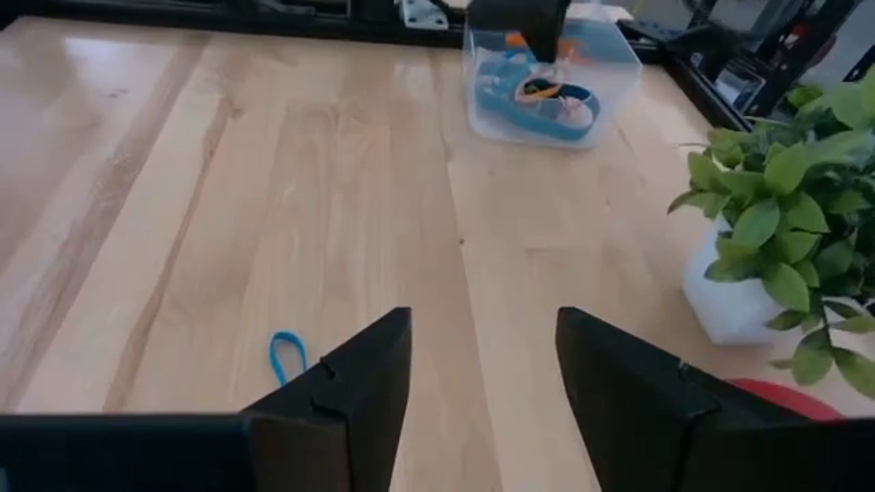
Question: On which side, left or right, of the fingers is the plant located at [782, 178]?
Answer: Looks like right.

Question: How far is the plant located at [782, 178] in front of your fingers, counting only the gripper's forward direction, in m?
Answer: That'd be 0.095 metres.

